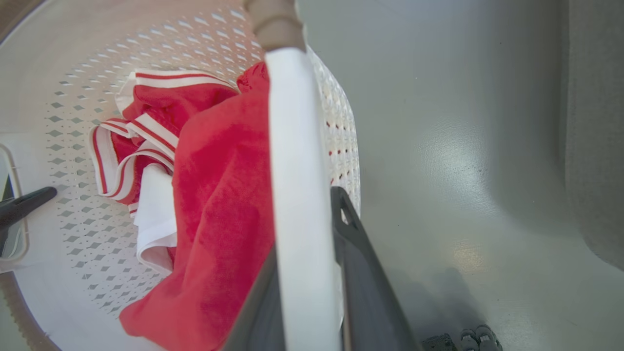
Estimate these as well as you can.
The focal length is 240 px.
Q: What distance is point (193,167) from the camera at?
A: 14.1 centimetres
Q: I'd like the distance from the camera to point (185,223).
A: 14.7 centimetres
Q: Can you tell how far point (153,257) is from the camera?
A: 21.9 centimetres
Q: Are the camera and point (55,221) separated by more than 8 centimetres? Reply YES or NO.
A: YES
